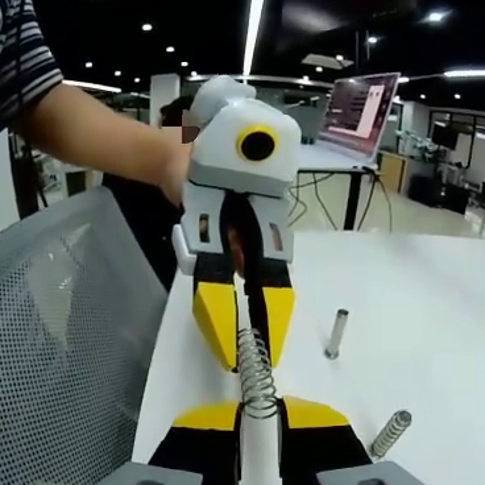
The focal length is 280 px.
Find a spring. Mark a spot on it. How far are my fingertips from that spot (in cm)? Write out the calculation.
Where the fingertips would meet: at (258, 406), depth ~ 12.5 cm
Spring: at (258, 389), depth ~ 12.4 cm
Forward = object depth - fingertip depth = 12.4 - 12.5 = -0.1 cm
Right of the fingertips ~ 0.0 cm
Down from the fingertips ~ -1.0 cm
Total distance = sqrt(forward**2 + right**2 + down**2) = sqrt((-0.1)**2 + 0.0**2 + (-1.0)**2) = 1.0 cm
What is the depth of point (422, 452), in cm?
17.2
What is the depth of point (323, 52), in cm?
392.2
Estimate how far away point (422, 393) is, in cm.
22.9
